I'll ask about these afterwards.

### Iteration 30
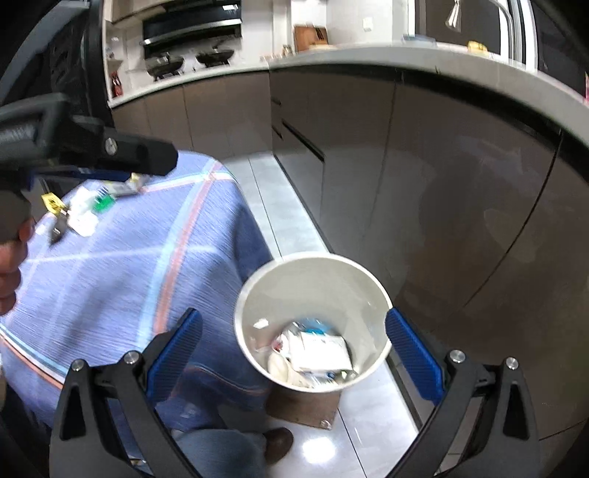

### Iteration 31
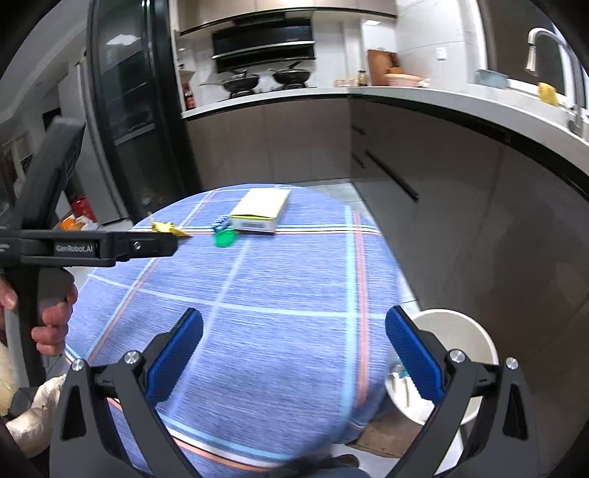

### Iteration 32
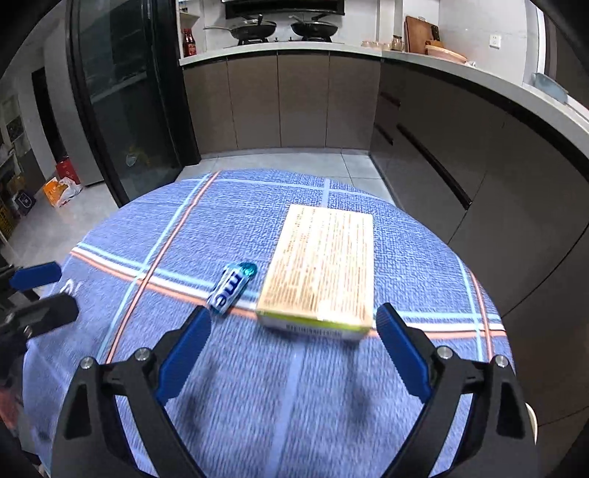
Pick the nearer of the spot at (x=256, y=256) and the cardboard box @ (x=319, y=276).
The cardboard box @ (x=319, y=276)
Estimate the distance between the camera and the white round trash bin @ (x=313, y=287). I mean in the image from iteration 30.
Roughly 0.381 m
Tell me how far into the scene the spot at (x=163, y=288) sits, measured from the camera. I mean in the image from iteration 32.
Roughly 0.181 m
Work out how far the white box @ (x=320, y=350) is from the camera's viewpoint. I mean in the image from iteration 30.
Roughly 0.386 m
